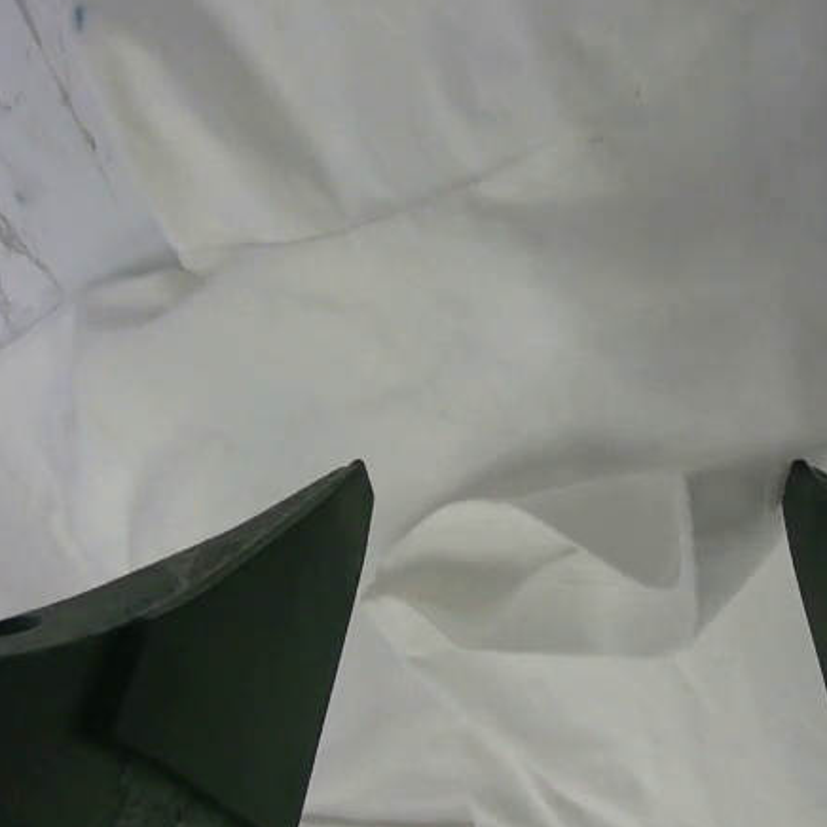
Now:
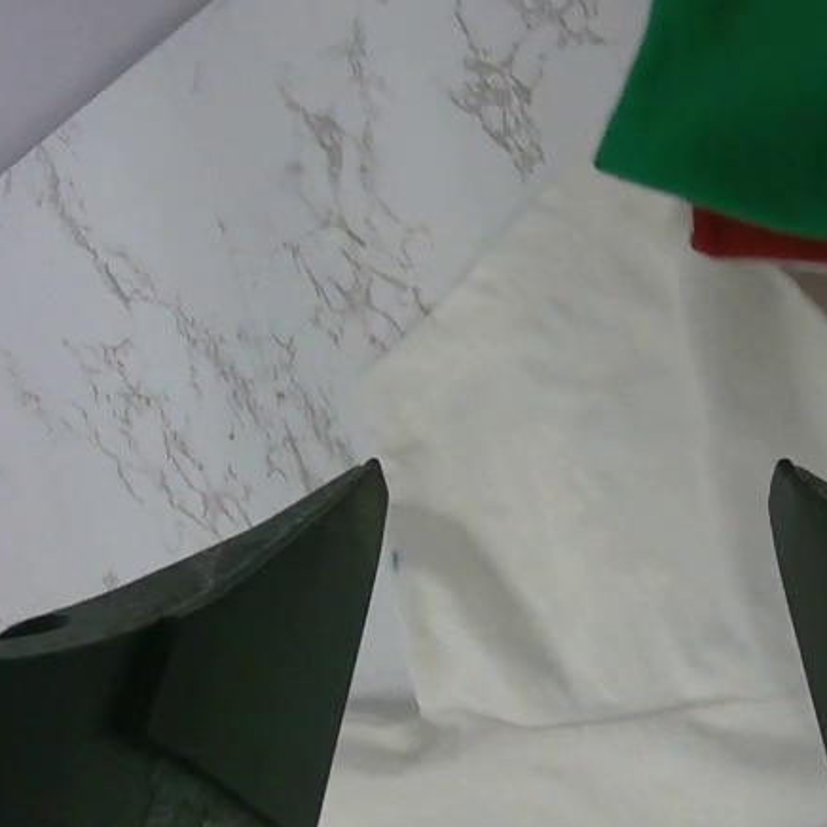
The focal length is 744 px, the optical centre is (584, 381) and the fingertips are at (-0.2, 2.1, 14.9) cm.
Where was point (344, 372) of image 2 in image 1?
out of view
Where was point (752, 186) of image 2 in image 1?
out of view
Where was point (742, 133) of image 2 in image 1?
out of view
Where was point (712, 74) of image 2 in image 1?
out of view
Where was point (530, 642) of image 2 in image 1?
[276, 132]
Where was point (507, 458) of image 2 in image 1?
out of view
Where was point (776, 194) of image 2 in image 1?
out of view
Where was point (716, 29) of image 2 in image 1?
out of view
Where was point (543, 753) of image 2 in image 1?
[304, 275]
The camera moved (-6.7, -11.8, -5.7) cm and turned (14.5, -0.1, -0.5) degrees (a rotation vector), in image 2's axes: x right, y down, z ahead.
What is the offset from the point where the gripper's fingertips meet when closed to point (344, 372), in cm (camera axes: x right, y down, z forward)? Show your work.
In image 1: out of view, so can't triangulate
Depth ≈ 31.1 cm
Right of the camera = (x - centre x) × depth / focal length = (344 - 584) × 31.1 / 744 = -10.0 cm
Down from the camera = (y - centre y) × depth / focal length = (372 - 381) × 31.1 / 744 = -0.4 cm
From the fingertips = (right, down, depth) - fingertips = (-10.0, -0.4, 31.1) - (-0.2, 2.1, 14.9) = (-9.8, -2.5, 16.2) cm
If I closed now, would that point be between the fingertips? no
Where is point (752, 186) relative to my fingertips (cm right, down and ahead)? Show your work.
In image 1: out of view, so can't triangulate
Depth ≈ 13.2 cm
Right of the camera = (x - centre x) × depth / focal length = (752 - 584) × 13.2 / 744 = 3.0 cm
Down from the camera = (y - centre y) × depth / focal length = (186 - 381) × 13.2 / 744 = -3.5 cm
From the fingertips = (right, down, depth) - fingertips = (3.0, -3.5, 13.2) - (-0.2, 2.1, 14.9) = (3.2, -5.6, -1.7) cm
If I closed now, would that point be between the fingertips? no
